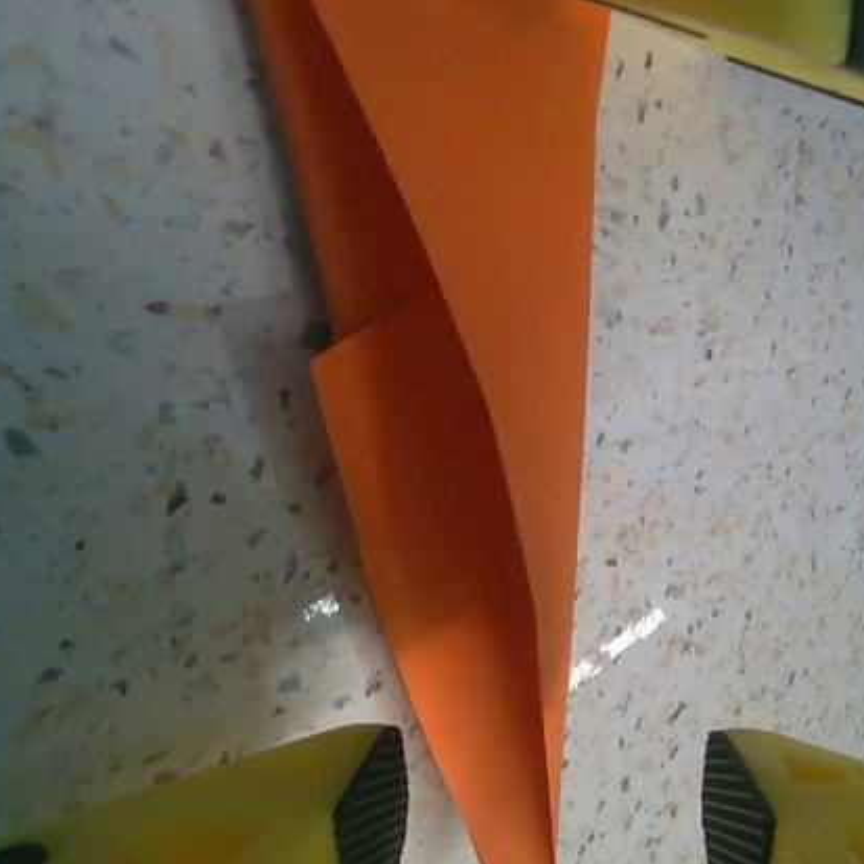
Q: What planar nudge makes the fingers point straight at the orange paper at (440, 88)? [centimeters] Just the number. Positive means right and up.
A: (-1.3, 6.9)
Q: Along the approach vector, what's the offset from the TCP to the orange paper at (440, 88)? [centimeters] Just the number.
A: 3.1
